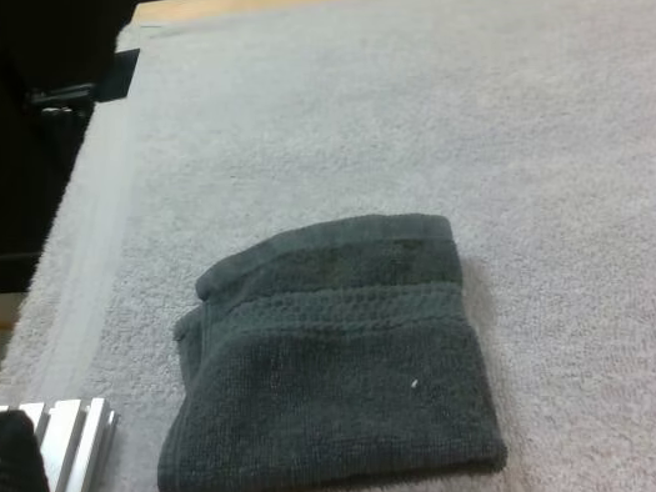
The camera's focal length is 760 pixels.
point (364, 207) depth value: 43 centimetres
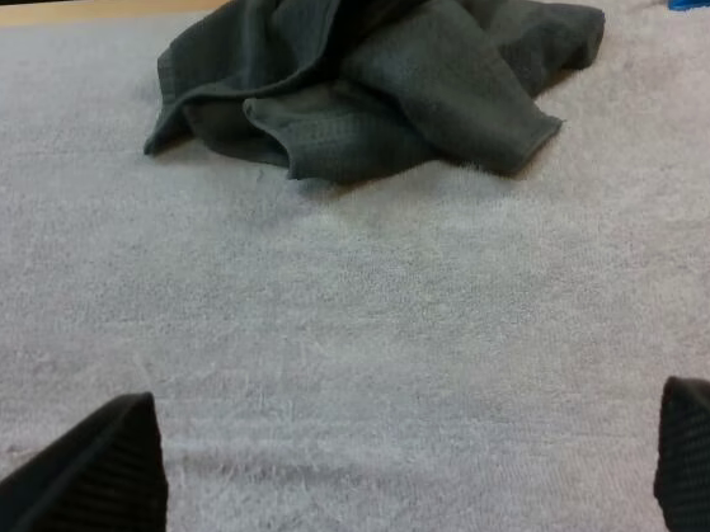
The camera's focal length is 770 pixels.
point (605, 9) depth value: 61 centimetres
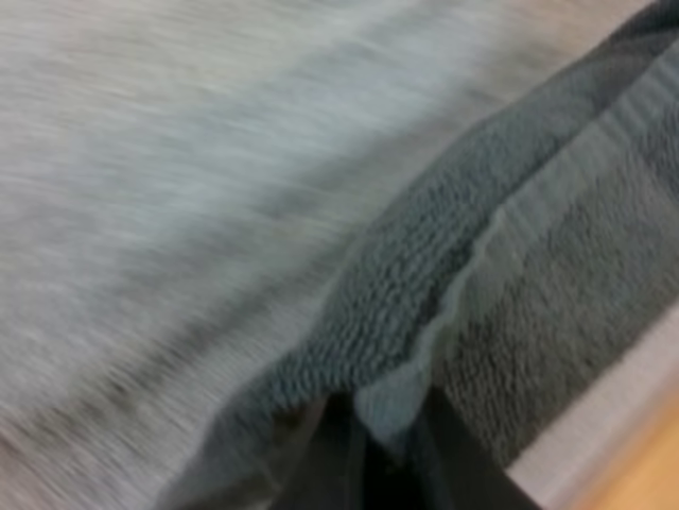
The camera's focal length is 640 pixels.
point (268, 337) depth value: 23 centimetres
